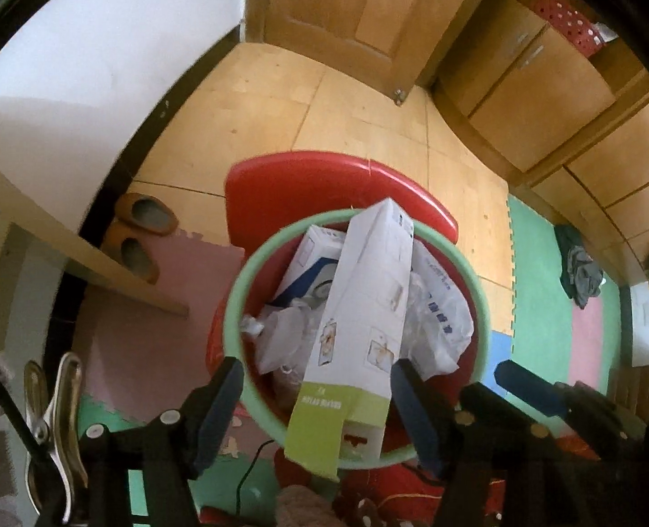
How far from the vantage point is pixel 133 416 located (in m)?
0.516

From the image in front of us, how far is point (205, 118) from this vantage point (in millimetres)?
838

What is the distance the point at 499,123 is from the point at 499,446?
1196 mm

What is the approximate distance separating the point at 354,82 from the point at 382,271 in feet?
3.894

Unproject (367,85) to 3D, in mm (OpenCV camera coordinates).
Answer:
(200, -813, 1059)

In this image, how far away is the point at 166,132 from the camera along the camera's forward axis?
791 mm

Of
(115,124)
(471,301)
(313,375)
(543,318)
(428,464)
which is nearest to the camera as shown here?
(428,464)

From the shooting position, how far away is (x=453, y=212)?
0.918 m

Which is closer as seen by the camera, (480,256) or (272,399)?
(272,399)

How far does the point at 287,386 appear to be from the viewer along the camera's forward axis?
23.3cm

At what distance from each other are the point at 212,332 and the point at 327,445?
1.102 feet

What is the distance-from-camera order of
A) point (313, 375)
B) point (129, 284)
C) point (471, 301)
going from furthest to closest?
point (129, 284) > point (471, 301) > point (313, 375)

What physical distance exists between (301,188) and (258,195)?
48 millimetres

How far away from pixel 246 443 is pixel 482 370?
23.85 inches

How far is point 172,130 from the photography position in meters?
0.798

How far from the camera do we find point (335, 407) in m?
0.152

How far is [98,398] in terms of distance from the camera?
501 millimetres

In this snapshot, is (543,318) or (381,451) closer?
(381,451)

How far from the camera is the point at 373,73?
3.252ft

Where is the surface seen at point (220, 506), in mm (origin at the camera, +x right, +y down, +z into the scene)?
(-277, 647, 487)

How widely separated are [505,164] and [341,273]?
1187 millimetres

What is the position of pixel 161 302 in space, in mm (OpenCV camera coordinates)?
(-332, 72, 489)

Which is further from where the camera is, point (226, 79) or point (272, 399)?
point (226, 79)
